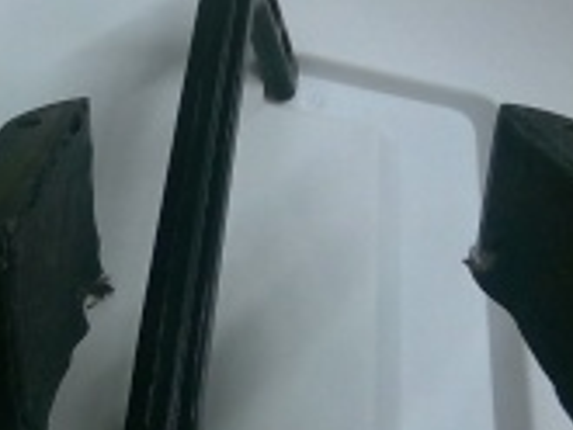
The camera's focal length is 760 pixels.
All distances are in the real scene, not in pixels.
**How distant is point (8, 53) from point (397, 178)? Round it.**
It comes to 0.09 m.

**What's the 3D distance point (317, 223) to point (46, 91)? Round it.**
It's about 0.07 m.

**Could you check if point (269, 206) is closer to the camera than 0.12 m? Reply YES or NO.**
NO

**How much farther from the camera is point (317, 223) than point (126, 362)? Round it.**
The gap is 0.03 m.

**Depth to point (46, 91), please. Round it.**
0.16 m from the camera.

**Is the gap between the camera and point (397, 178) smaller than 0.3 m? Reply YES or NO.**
YES

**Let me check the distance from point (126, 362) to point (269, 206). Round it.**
Around 0.05 m, point to point.

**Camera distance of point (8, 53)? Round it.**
Close to 0.16 m.

